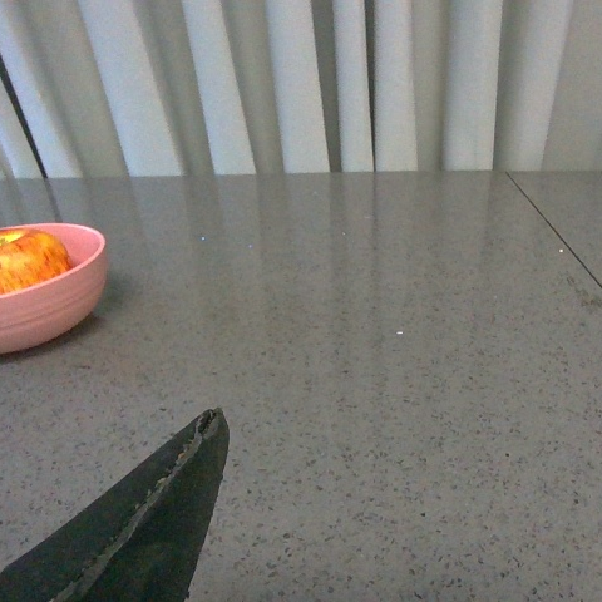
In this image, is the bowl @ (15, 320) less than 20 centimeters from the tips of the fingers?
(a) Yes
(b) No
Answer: (b) No
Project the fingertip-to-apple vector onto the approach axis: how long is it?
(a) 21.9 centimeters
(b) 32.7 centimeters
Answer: (a) 21.9 centimeters
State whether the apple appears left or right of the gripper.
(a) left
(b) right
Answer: (a) left
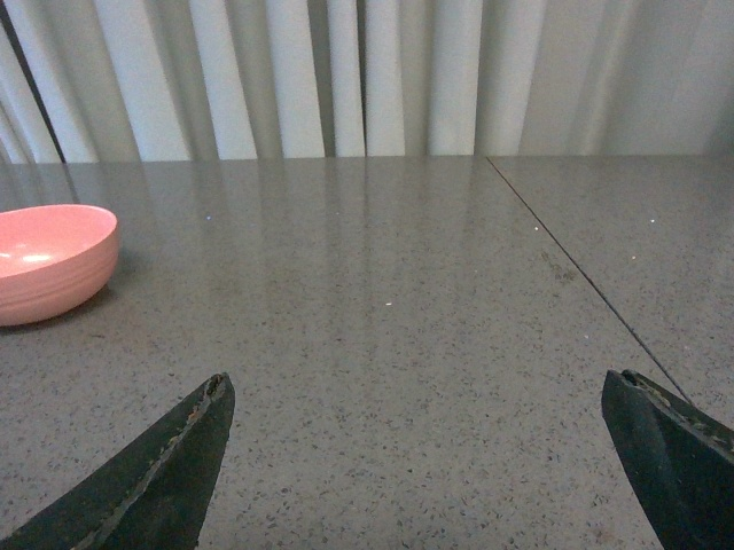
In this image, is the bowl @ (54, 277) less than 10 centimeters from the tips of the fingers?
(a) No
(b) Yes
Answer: (a) No
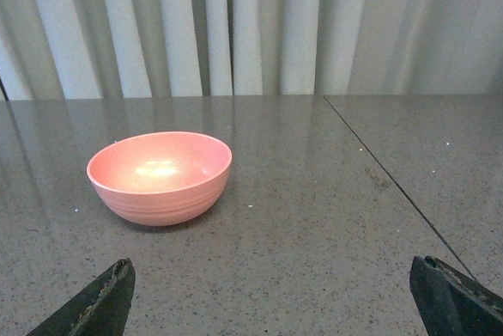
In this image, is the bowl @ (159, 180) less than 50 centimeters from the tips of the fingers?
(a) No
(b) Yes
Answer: (b) Yes
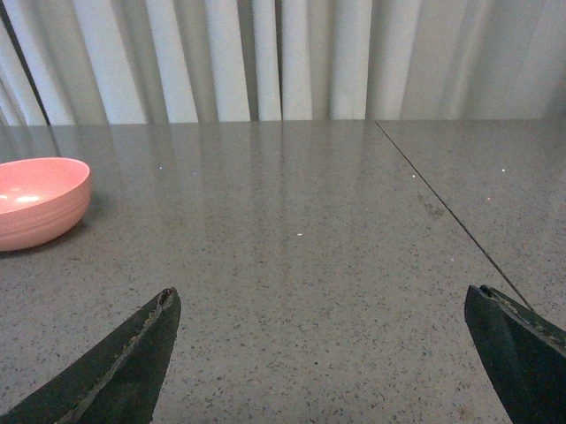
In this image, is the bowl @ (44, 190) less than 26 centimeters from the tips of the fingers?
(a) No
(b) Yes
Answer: (a) No
